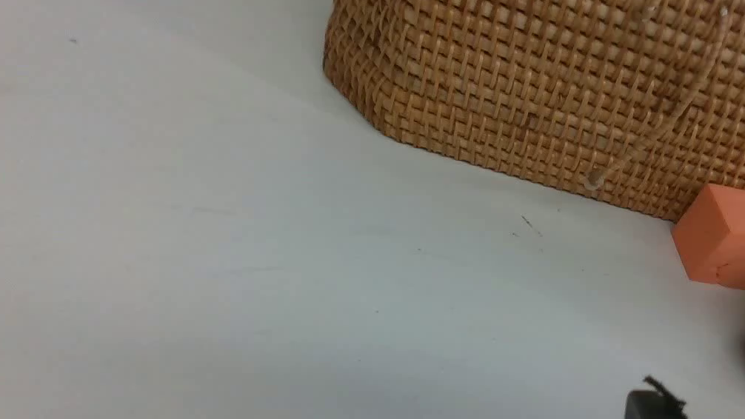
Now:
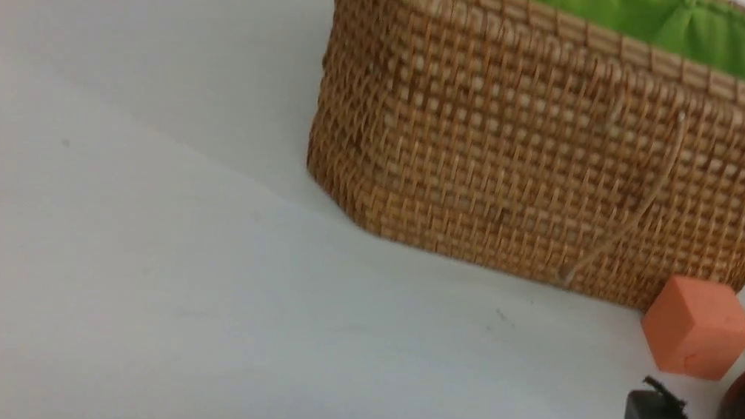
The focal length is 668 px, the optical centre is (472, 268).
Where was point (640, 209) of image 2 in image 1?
[675, 113]
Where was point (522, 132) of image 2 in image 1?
[551, 28]
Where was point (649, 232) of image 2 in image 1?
[684, 138]
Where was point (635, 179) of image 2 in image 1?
[671, 81]
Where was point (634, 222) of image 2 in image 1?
[669, 127]
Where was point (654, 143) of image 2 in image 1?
[693, 42]
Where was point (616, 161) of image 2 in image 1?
[652, 61]
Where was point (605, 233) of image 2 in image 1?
[637, 139]
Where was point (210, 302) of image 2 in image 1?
[229, 205]
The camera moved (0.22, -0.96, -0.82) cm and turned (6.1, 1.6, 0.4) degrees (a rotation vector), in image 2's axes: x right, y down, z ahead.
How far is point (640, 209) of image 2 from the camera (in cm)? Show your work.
Same point in image 1: (675, 113)
Lens distortion: small
Without the rotation = (675, 113) rotated by (-6.1, -1.6, -0.4) degrees = (650, 186)
Parallax in y = 186 − 209 = -23 px
Pixels from centre = 186 − 268 = -82 px
Depth = (focal length × move down − pixels from centre × move ahead) / parallax = (668 × (-0.96) − (-82) × (-0.82)) / (-23) = (-641.28 − 67.24) / (-23) = -708.52 / (-23) = 30.8 cm
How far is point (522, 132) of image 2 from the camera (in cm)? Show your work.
Same point in image 1: (551, 28)
Lens distortion: small
Without the rotation = (551, 28) rotated by (-6.1, -1.6, -0.4) degrees = (529, 106)
Parallax in y = 106 − 132 = -26 px
Pixels from centre = 106 − 268 = -162 px
Depth = (focal length × move down − pixels from centre × move ahead) / parallax = (668 × (-0.96) − (-162) × (-0.82)) / (-26) = (-641.28 − 132.84) / (-26) = -774.12 / (-26) = 29.8 cm
